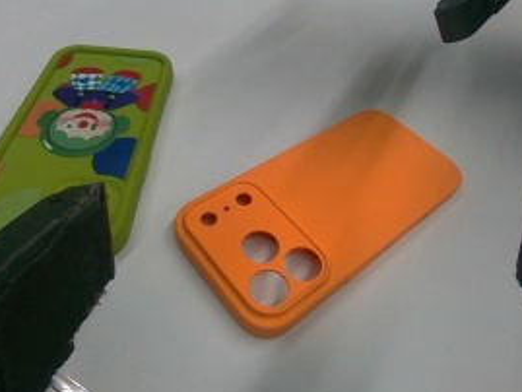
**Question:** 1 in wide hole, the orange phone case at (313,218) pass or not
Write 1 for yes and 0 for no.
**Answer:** 0

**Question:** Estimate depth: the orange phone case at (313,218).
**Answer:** Somewhere near 0.206 m.

